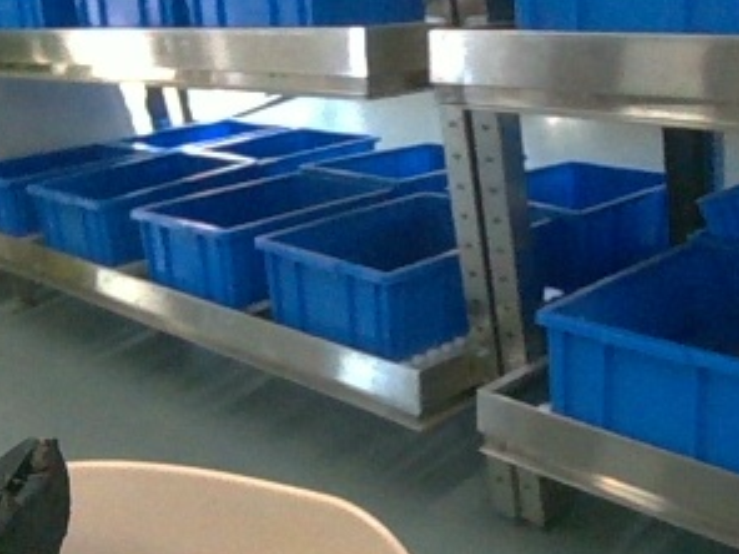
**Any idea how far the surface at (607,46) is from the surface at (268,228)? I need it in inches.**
About 37.8in

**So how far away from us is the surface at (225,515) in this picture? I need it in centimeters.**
About 32.2cm

